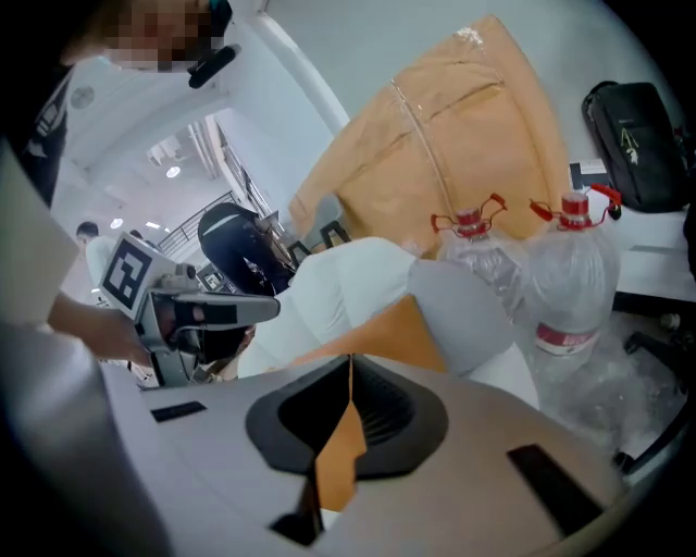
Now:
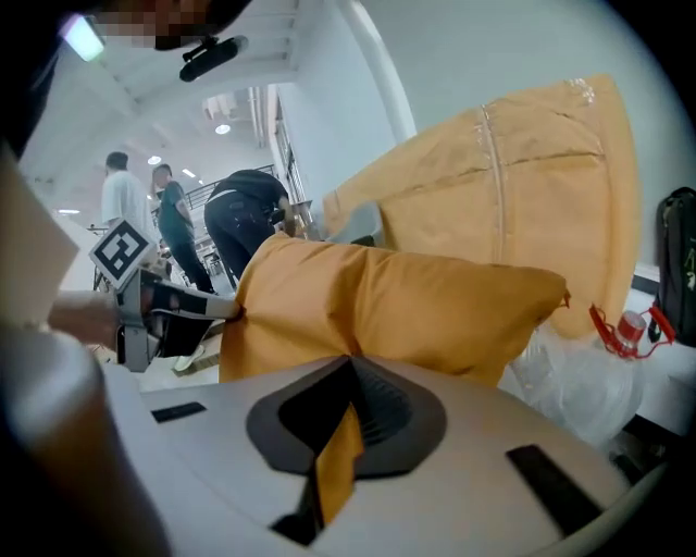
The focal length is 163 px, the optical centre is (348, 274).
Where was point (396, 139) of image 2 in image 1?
[333, 133]
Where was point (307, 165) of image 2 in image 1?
[263, 181]
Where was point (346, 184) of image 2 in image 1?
[303, 185]
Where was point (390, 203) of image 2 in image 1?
[345, 188]
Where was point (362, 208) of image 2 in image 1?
[324, 201]
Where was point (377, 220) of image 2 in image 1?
[338, 206]
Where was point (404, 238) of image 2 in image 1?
[364, 214]
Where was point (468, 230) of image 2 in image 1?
[413, 187]
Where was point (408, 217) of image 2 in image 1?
[363, 195]
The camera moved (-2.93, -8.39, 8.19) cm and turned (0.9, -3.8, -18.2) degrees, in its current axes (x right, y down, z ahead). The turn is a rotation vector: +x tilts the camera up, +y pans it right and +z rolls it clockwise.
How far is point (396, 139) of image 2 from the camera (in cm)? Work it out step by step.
Match in image 1: (333, 133)
Lens distortion: too large to triangulate
Depth by eye ≈ 67.7 cm
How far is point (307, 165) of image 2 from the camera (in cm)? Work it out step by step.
Match in image 1: (263, 181)
Lens distortion: too large to triangulate
Depth by eye ≈ 203.0 cm
